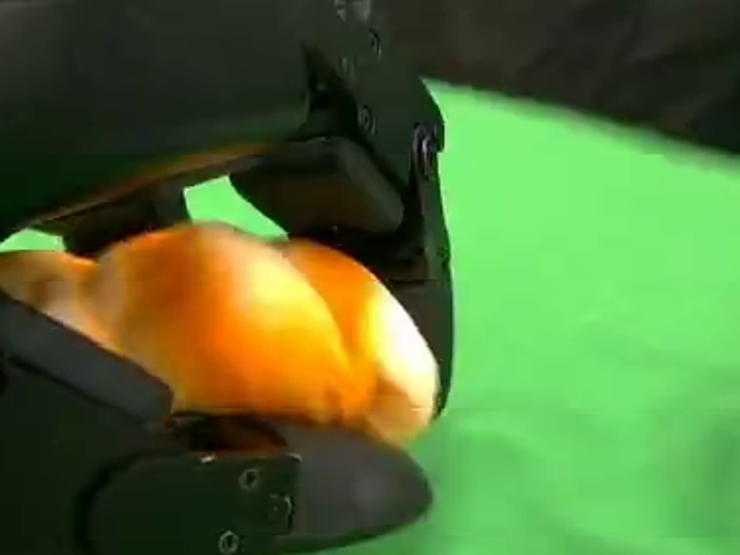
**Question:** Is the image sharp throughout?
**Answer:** No, the image is noticeably blurry.

**Question:** What is the depth value of the spot at pixel <606, 308>?
**Answer:** 10.5 inches.

**Question:** Which is nearest the camera out of the spot at pixel <669, 161> and the bread at <213, 314>?
**Answer:** The bread at <213, 314>.

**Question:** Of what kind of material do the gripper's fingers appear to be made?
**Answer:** They appear to be made of a hard, dark material such as plastic or metal.

**Question:** What is the direct line distance between the spot at pixel <606, 308> and the bread at <213, 314>?
**Answer:** 7.4 inches.

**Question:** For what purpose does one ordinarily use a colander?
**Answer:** A colander is used to drain liquid from foods such as pasta or washed vegetables.

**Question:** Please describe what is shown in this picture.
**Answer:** A dark robotic gripper holds a rounded, golden-orange object resembling a bread roll above a bright green surface.

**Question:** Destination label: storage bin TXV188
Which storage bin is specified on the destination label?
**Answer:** Storage bin TXV188.

